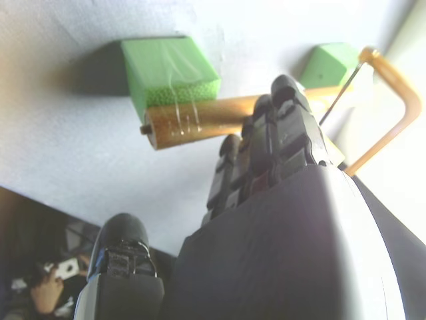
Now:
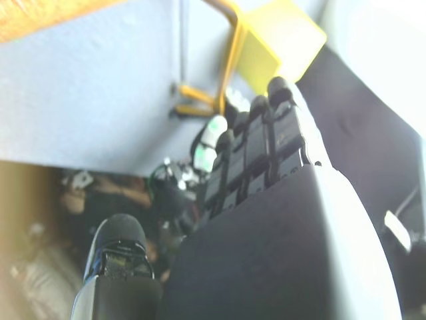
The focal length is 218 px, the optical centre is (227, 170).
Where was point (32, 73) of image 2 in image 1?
[127, 153]
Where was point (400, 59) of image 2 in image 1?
[406, 182]
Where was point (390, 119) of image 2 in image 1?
[401, 233]
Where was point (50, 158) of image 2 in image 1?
[98, 217]
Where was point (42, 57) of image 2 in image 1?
[139, 144]
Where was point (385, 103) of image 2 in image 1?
[395, 217]
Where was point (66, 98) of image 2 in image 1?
[137, 173]
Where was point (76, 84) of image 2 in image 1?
[149, 164]
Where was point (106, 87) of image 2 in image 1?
[167, 169]
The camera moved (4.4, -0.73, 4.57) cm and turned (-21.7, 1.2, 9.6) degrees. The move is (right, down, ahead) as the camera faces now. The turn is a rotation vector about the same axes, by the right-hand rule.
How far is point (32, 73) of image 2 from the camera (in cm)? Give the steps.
In image 1: (127, 153)
Lens distortion: small
Without the rotation = (127, 153) rotated by (21.7, -1.2, -9.6) degrees = (103, 83)
Shift in x = 103 - 32 = 71 px
Pixels from centre = 103 - 227 = -124 px
Depth = (focal length × move right - pixels from centre × move ahead) / shift = (218 × 4.4 - (-124) × 4.57) / 71 = (959.2 - (-566.68)) / 71 = 1525.88 / 71 = 21.5 cm
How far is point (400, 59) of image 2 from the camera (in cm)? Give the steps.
In image 1: (406, 182)
Lens distortion: small
Without the rotation = (406, 182) rotated by (21.7, -1.2, -9.6) degrees = (405, 65)
Shift in y = 65 - 59 = 6 px, too small to triangulate
Depth ≈ 43.9 cm
